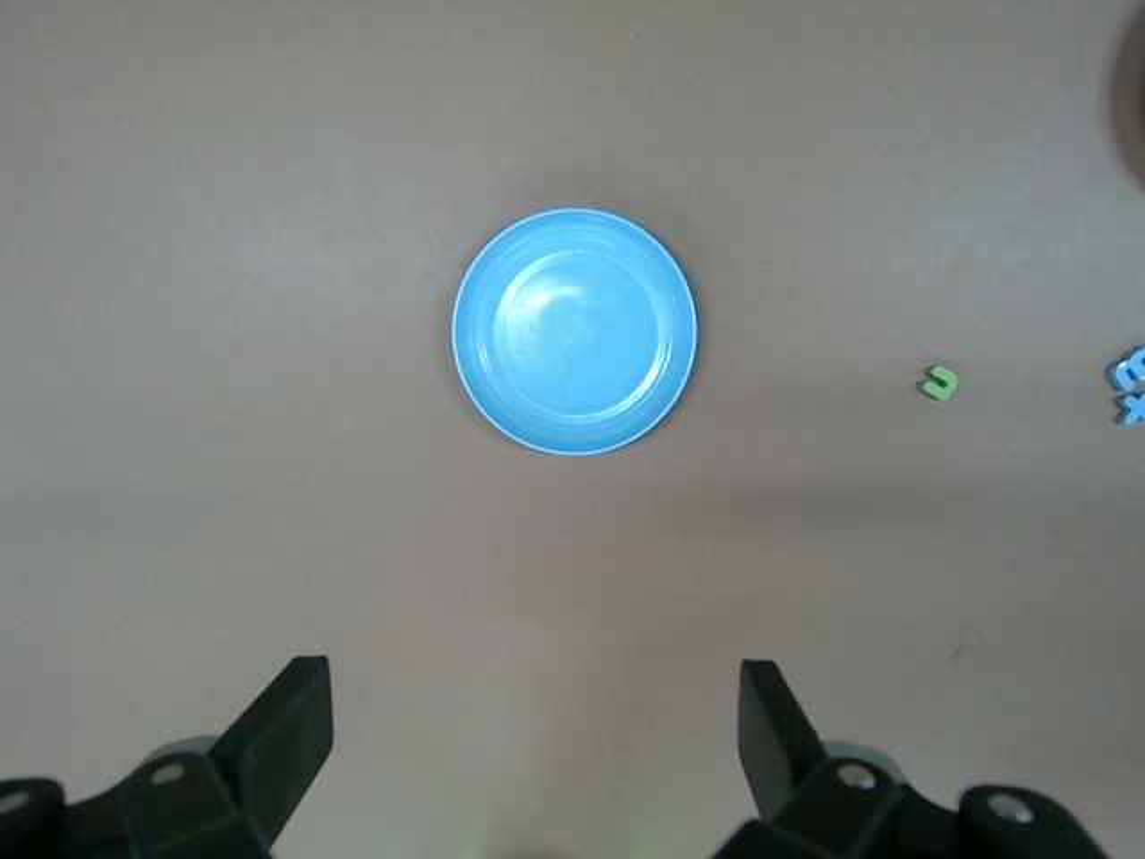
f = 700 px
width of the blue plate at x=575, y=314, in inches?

Approx. 7.9 inches.

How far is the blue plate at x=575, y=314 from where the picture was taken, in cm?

Approx. 58.1 centimeters.

